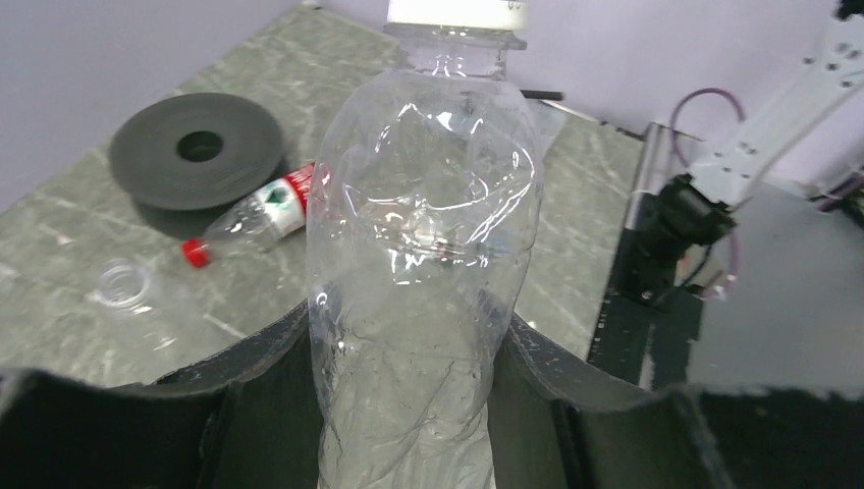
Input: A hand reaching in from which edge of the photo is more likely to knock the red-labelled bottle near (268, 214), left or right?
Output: left
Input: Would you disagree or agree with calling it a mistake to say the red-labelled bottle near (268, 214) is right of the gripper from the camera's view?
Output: agree
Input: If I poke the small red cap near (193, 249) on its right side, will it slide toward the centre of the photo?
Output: no
